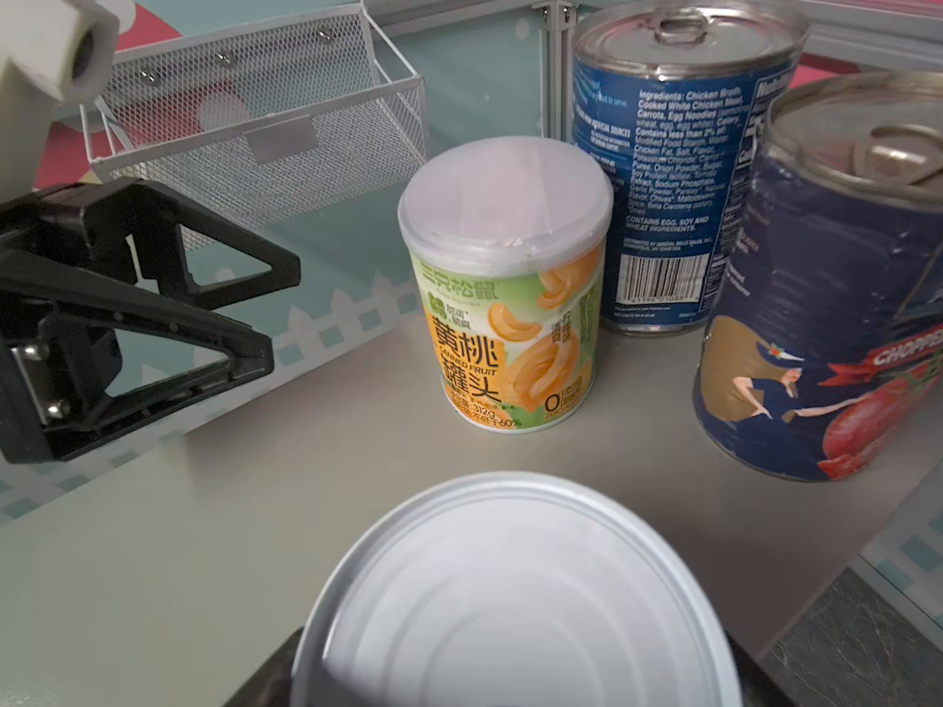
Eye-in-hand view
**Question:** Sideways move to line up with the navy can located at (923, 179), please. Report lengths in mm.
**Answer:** For the navy can located at (923, 179): 98 millimetres to the right.

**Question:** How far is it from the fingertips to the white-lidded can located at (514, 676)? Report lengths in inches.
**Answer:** I'd put it at 0.9 inches.

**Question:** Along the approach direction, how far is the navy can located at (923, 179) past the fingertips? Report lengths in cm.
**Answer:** About 5.5 centimetres along the axis.

